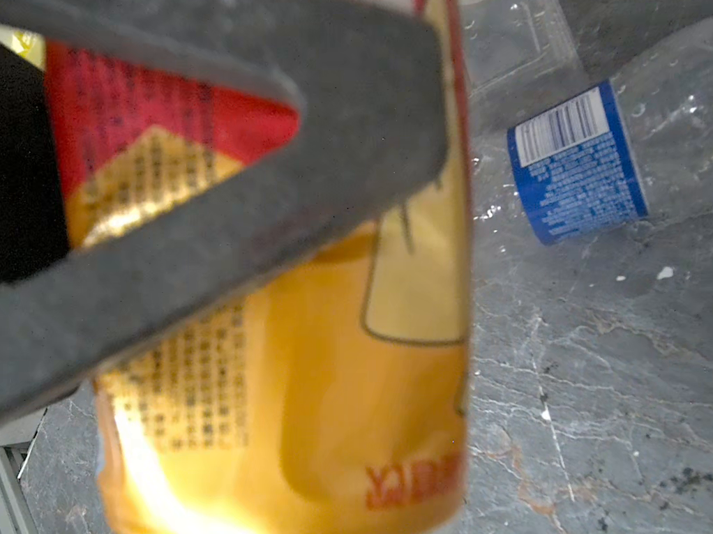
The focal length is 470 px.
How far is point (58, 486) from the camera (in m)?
0.485
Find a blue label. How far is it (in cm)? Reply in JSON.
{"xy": [580, 189], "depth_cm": 19.3}
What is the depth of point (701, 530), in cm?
17.9
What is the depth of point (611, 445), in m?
0.203
